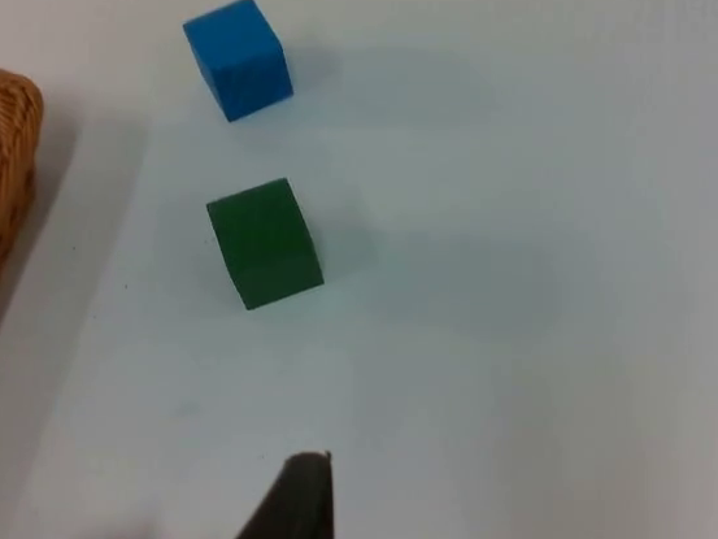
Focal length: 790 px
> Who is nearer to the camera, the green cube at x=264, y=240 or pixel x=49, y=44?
the green cube at x=264, y=240
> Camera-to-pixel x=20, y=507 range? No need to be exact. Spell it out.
forty-two centimetres
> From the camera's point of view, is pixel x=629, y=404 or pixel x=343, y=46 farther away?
pixel x=343, y=46
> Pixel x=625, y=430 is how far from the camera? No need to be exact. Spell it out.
forty-two centimetres
